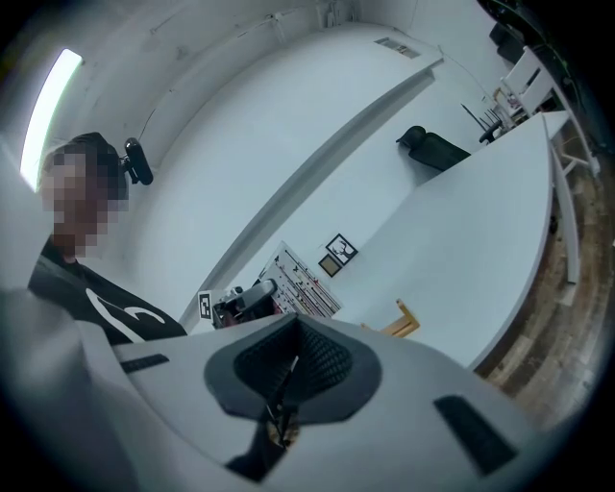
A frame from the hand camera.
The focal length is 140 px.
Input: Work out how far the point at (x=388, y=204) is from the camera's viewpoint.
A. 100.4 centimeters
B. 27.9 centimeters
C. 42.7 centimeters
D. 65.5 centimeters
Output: A.
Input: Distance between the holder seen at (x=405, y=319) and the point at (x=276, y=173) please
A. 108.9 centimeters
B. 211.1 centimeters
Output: A.
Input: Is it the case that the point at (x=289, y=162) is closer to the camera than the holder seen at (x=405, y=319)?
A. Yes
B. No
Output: B.
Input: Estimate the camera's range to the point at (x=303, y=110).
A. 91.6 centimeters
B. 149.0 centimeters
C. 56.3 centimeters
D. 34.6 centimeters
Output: A.
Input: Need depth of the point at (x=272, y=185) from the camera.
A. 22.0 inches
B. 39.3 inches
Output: B.
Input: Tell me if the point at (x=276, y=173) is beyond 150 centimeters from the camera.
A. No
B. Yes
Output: A.
